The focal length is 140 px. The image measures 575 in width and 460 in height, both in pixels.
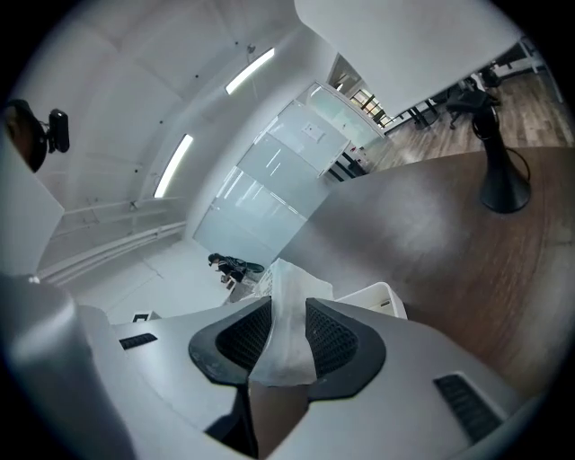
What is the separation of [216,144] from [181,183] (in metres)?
1.271

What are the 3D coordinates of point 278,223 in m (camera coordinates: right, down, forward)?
(-0.216, -0.180, 3.123)

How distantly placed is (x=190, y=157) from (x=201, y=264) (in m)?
2.589

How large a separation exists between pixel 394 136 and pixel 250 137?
320.2cm

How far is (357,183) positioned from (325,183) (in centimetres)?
250.0

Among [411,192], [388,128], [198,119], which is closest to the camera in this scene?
[411,192]

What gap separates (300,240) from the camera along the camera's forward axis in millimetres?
803

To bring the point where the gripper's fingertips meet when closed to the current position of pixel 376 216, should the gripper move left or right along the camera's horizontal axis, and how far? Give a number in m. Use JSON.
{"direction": "right", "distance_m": 0.257}

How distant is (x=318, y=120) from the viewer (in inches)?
100.82

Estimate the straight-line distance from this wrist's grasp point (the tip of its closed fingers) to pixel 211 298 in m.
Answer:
3.028

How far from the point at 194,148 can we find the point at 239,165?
4.099 ft

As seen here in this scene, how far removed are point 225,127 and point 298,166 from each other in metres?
1.951

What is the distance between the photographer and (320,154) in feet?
9.033

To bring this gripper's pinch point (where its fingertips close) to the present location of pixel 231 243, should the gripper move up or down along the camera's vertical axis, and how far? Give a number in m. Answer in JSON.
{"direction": "down", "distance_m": 0.242}

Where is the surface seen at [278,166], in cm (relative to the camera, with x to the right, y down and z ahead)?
(-22.4, -141.5, 280.4)

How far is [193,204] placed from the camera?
288.9 centimetres

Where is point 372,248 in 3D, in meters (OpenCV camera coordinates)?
(0.198, 0.041, 0.289)

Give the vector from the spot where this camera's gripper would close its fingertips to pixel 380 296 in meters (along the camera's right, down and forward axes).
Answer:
(0.138, 0.039, 0.053)

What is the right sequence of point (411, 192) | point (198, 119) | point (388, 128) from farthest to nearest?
point (388, 128)
point (198, 119)
point (411, 192)

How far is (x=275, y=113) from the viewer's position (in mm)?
2499

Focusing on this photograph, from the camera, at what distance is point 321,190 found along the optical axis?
9.719 ft

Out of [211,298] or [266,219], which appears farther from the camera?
[266,219]

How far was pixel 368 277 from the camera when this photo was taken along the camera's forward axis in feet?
0.806

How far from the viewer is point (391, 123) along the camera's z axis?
2.316m

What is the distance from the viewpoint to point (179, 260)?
8.219 feet

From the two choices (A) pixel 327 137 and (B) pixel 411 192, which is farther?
(A) pixel 327 137
